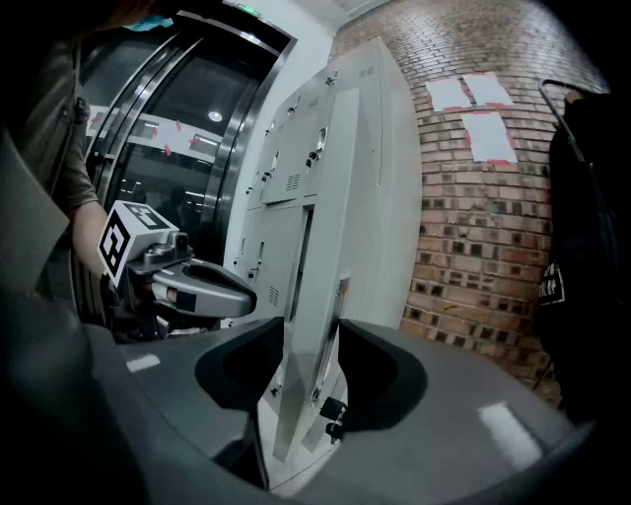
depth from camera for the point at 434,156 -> about 52.3 centimetres
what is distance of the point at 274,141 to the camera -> about 75.0 centimetres
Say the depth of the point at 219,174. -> about 91.6 centimetres
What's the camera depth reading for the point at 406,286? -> about 52.4 centimetres
